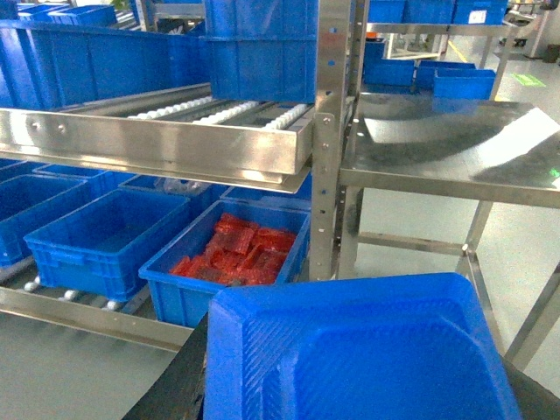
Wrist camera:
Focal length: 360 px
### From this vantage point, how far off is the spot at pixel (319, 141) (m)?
approximately 0.660m

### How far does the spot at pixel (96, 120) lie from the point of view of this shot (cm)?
approximately 61.0cm

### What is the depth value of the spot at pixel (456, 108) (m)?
approximately 1.081m

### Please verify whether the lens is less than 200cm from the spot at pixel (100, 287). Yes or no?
yes

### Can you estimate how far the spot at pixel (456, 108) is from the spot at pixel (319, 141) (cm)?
approximately 65.1cm

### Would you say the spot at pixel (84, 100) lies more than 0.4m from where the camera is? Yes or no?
yes

